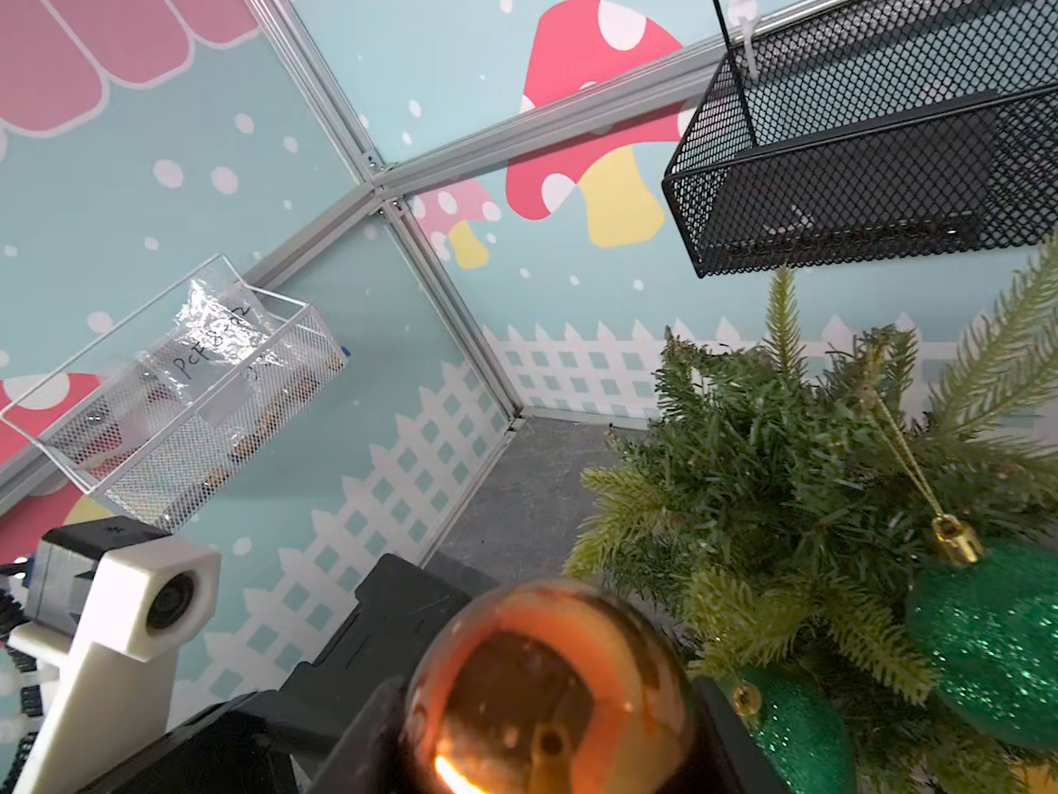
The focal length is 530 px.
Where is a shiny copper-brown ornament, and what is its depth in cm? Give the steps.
Position in the image: (552, 751)
Edge pixels: (401, 743), (700, 743)
Apparent size = 700 - 401 = 299 px
True size ~ 4.3 cm
Depth = focal length * true size / apparent size = 530 * 4.3 / 299 = 7.6 cm
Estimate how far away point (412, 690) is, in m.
0.083
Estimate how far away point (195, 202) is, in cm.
61.3
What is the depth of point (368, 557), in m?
0.823
